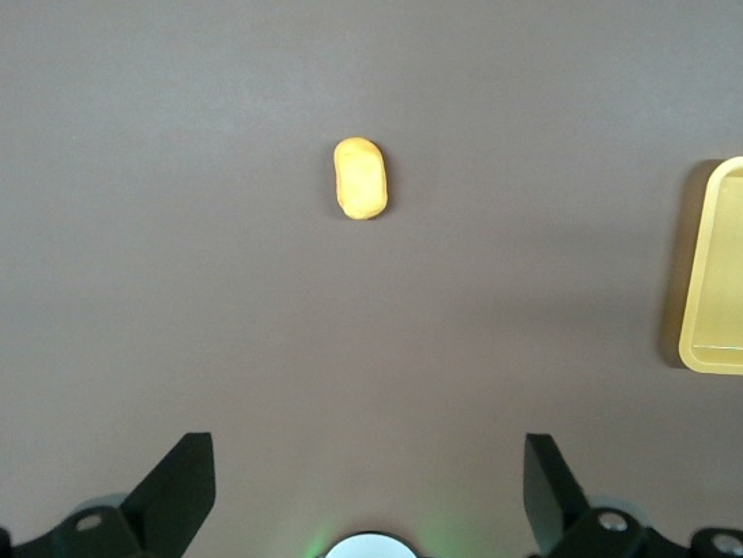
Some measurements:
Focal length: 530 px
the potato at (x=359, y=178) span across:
58 mm
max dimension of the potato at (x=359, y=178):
89 mm
